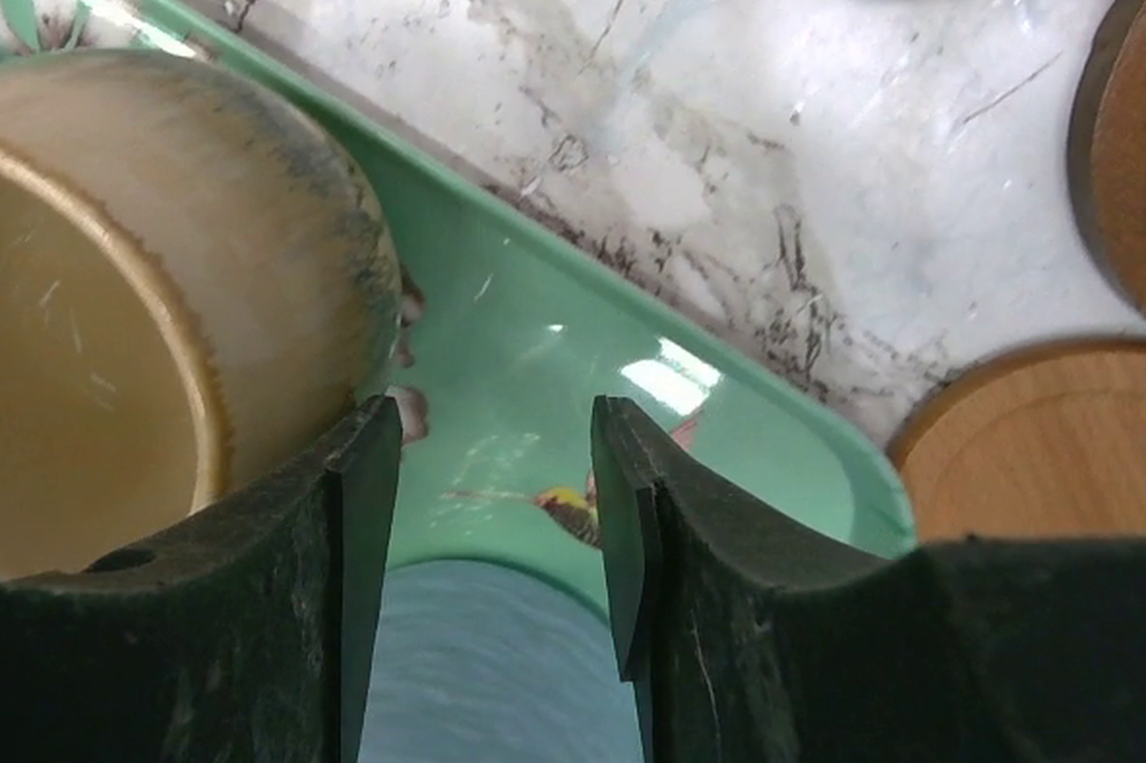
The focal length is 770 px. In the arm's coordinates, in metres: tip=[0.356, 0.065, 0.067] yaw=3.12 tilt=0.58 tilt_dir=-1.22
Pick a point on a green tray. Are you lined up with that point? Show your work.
Green tray: at (533, 330)
Where the gripper would land: (545, 321)
Error right in the picture ≈ -0.003 m
Error up in the picture ≈ -0.003 m
Picture right, in the arm's axes = (cos(yaw), sin(yaw)) = (cos(3.12), sin(3.12)) = (-1.000, 0.022)
Picture up, in the arm's axes = (-sin(yaw), cos(yaw)) = (-0.022, -1.000)
Move = error right × picture right + error up × picture up = -0.003 × (-1.000, 0.022) + (-0.003) × (-0.022, -1.000) = (0.003, 0.003) m
Goal = tip + move = (0.356, 0.065) + (0.003, 0.003) = (0.359, 0.068) m
Distance to move = √(0.003² + 0.003²) = 0.004 m
Lined up (within 0.02 m)? 0.004 < 0.02, so yes
